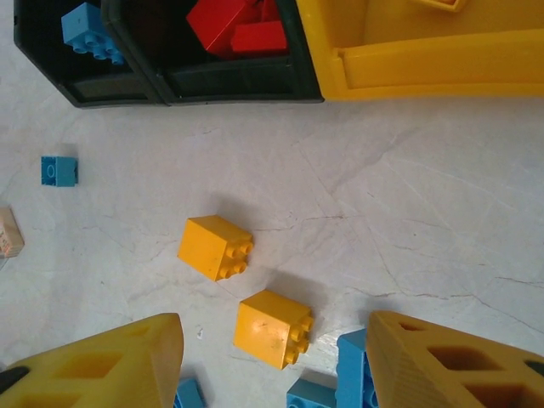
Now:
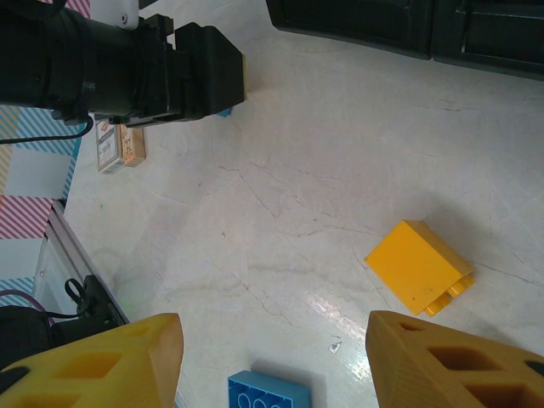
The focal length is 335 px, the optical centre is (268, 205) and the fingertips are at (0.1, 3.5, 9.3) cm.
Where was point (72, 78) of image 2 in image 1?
out of view
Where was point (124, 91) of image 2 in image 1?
out of view
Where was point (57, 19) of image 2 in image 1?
out of view
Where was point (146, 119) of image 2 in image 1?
out of view
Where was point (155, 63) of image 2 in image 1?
out of view
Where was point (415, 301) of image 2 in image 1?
[211, 271]
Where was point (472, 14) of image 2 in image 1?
[169, 75]
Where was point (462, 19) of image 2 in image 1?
[163, 80]
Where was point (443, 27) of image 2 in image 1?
[159, 86]
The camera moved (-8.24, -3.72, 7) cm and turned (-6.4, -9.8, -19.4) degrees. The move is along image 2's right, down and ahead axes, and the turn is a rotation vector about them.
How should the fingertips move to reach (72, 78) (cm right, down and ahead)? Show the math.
In image 1: out of view, so can't triangulate
Depth ≈ 18.3 cm
Right of the camera = (x - centre x) · depth / focal length = (72 - 268) · 18.3 / 335 = -10.7 cm
Down from the camera = (y - centre y) · depth / focal length = (78 - 205) · 18.3 / 335 = -6.9 cm
Offset = (right, down, depth) - fingertips = (-10.7, -6.9, 18.3) - (0.1, 3.5, 9.3) = (-10.8, -10.4, 9.0) cm
Between the fingers? no
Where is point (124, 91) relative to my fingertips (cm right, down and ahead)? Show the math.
In image 1: out of view, so can't triangulate
Depth ≈ 20.9 cm
Right of the camera = (x - centre x) · depth / focal length = (124 - 268) · 20.9 / 335 = -9.0 cm
Down from the camera = (y - centre y) · depth / focal length = (91 - 205) · 20.9 / 335 = -7.1 cm
Offset = (right, down, depth) - fingertips = (-9.0, -7.1, 20.9) - (0.1, 3.5, 9.3) = (-9.1, -10.6, 11.6) cm
Between the fingers? no
